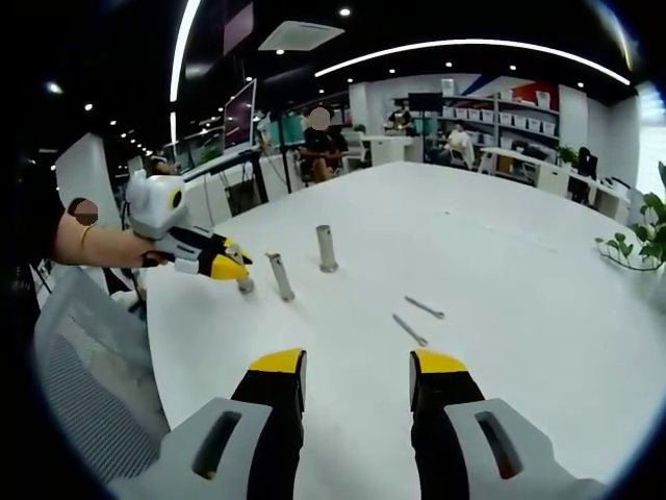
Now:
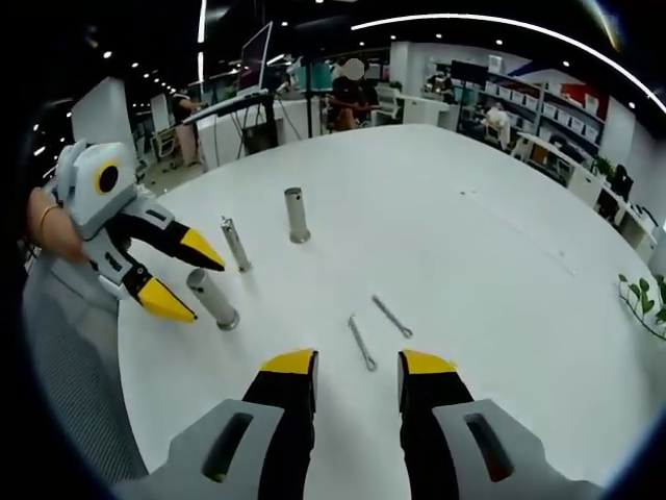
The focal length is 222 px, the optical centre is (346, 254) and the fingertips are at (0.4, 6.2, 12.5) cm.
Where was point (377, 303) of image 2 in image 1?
[410, 301]
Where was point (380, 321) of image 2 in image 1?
[417, 312]
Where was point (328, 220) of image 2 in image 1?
[347, 251]
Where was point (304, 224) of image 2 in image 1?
[332, 255]
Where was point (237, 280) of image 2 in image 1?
[285, 308]
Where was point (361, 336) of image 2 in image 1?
[407, 324]
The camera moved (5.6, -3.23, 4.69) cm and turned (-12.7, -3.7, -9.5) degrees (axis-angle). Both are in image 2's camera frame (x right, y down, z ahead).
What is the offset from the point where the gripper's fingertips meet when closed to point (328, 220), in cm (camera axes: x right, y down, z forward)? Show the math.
In image 1: (347, 251)
Lens distortion: small
With the camera's turn undone = (347, 251) rotated by (12.7, 3.7, 9.5) degrees = (366, 202)
Parallax in x = 366 - 328 = 38 px
Pixels from centre = 366 - 346 = 20 px
Depth = (focal length * move right - pixels from centre * move ahead) / parallax = (222 * 5.6 - 20 * 4.69) / 38 = (1243.2 - 93.8) / 38 = 1149.4 / 38 = 30.2 cm
Right of the camera = (x - centre x) * depth / focal length = (328 - 346) * 30.2 / 222 = -2.4 cm
Down from the camera = (y - centre y) * depth / focal length = (220 - 254) * 30.2 / 222 = -4.6 cm
Offset = (right, down, depth) - fingertips = (-2.4, -4.6, 30.2) - (0.4, 6.2, 12.5) = (-2.8, -10.8, 17.7) cm
Is that point where the fingertips would close? no
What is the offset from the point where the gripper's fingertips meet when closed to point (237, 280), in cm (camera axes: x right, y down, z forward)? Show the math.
In image 1: (285, 308)
Lens distortion: too large to triangulate
Depth by eye ~ 21.8 cm
Right of the camera ~ -11.8 cm
Down from the camera ~ 2.9 cm
Offset = (right, down, depth) - fingertips = (-11.8, 2.9, 21.8) - (0.4, 6.2, 12.5) = (-12.2, -3.3, 9.3) cm
Is that point where the fingertips would close? no
